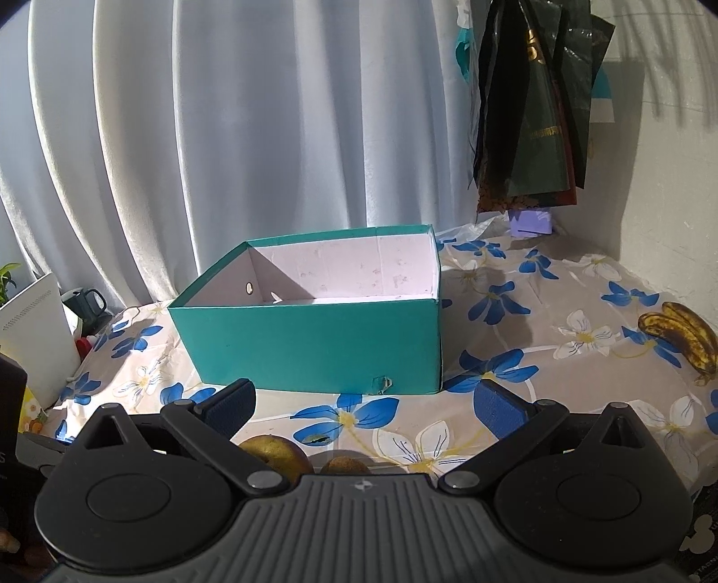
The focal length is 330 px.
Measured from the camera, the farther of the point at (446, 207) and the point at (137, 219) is the point at (446, 207).
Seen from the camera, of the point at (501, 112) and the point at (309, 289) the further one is the point at (309, 289).
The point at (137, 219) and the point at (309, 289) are three hundred sixty-one millimetres apart.
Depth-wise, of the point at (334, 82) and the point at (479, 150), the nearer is the point at (479, 150).
